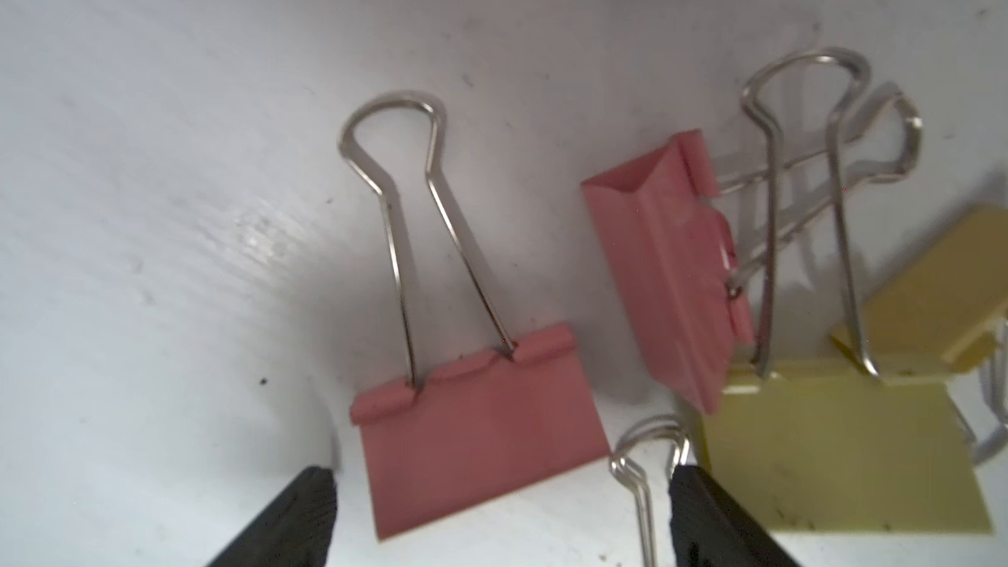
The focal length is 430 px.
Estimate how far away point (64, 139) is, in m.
0.075
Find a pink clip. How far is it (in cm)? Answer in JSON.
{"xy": [665, 237], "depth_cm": 8.1}
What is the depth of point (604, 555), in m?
0.124
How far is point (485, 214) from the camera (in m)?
0.091
